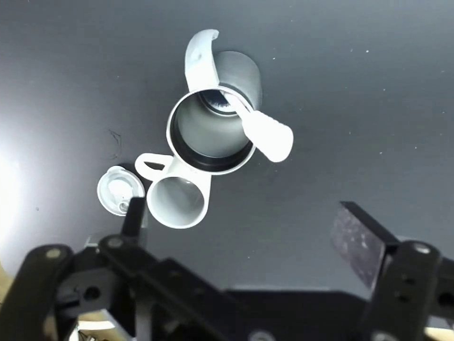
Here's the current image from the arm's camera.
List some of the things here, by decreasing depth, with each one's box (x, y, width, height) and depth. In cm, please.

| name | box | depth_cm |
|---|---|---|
| white plastic lid | [97, 166, 48, 50] | 62.5 |
| white mug | [135, 153, 76, 76] | 52.6 |

